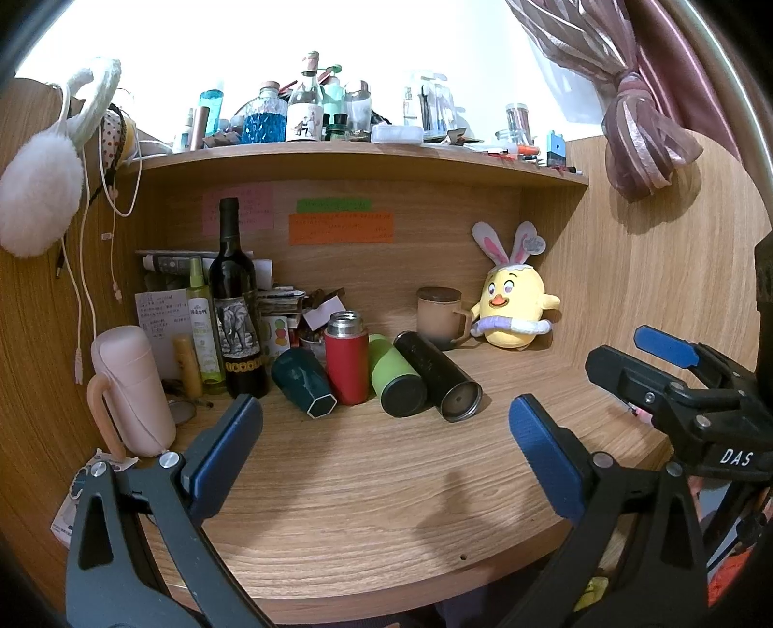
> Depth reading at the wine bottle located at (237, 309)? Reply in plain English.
Roughly 36.4 centimetres from the viewpoint.
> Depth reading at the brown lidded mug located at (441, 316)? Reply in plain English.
Roughly 56.8 centimetres from the viewpoint.
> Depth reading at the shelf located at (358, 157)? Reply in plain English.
Roughly 35.1 centimetres from the viewpoint.
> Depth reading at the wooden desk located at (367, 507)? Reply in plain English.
Roughly 24.0 centimetres from the viewpoint.
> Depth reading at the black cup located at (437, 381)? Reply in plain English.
Roughly 38.4 centimetres from the viewpoint.
